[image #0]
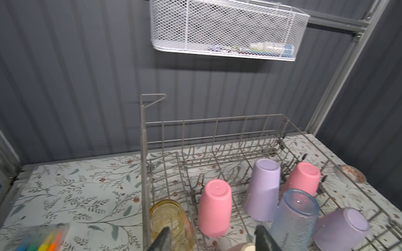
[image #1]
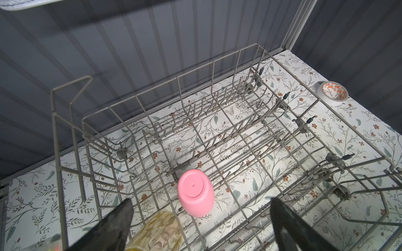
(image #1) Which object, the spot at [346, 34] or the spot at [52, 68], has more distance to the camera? spot at [346, 34]
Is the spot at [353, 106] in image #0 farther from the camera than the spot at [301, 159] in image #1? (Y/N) Y
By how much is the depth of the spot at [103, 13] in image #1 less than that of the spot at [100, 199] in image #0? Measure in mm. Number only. 202
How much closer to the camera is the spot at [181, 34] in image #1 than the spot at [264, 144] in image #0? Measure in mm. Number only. 316
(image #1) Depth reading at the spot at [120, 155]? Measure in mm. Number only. 401
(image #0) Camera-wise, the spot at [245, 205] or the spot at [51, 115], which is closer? spot at [245, 205]
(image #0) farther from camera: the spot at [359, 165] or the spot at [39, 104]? spot at [359, 165]
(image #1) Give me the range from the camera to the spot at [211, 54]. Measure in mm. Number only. 506
